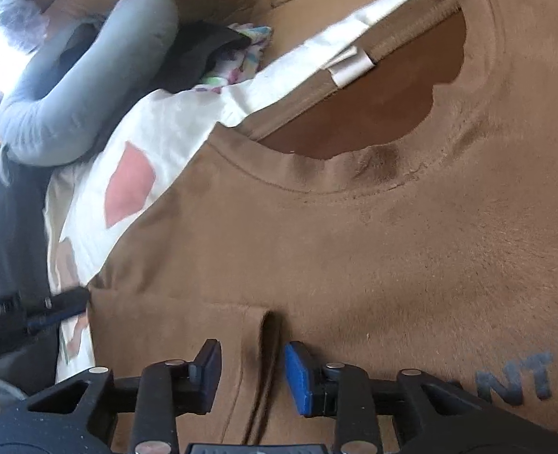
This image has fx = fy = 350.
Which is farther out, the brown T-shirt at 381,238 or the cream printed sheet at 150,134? The cream printed sheet
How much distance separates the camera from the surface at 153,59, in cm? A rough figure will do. 30 centimetres
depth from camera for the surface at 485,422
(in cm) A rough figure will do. 6 centimetres
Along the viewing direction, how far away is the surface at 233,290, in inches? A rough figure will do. 7 inches
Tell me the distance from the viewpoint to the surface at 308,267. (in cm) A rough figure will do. 16 centimetres
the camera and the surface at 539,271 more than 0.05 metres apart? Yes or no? Yes
